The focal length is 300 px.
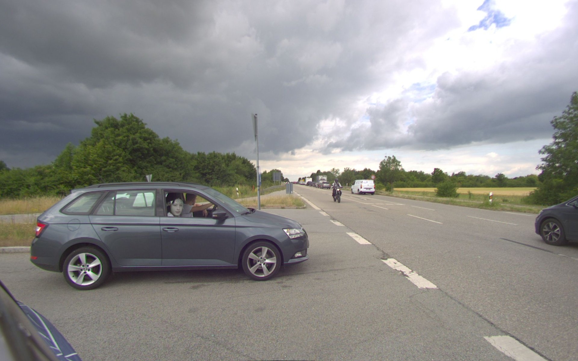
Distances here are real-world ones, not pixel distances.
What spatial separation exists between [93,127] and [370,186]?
33440mm

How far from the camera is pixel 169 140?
38649mm

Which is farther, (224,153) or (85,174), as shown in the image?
(224,153)

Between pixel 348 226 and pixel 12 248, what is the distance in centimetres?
870

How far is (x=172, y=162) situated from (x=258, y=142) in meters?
30.8

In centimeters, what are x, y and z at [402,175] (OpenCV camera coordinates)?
(2114, -64, 5362)

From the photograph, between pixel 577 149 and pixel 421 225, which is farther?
pixel 577 149

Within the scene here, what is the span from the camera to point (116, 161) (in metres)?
32.1

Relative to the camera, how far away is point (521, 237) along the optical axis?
8382 mm

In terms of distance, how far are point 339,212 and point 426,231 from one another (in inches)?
228

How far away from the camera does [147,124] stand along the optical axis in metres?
37.3

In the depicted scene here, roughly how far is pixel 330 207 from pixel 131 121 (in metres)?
28.9

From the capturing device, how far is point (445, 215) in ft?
47.6

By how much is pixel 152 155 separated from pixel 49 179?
1062cm

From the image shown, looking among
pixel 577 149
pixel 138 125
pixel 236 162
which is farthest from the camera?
pixel 236 162

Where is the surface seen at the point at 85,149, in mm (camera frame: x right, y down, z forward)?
(-21066, -3063, 31819)

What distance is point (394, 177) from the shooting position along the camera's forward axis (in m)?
54.7

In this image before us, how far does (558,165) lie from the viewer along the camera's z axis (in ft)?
71.9

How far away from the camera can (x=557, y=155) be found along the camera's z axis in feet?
68.5

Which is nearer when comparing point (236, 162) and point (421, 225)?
point (421, 225)

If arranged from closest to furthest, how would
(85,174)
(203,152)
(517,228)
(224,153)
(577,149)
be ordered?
(517,228), (577,149), (85,174), (203,152), (224,153)

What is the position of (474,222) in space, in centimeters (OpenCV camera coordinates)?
(746, 164, 1178)

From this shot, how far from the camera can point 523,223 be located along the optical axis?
37.8ft
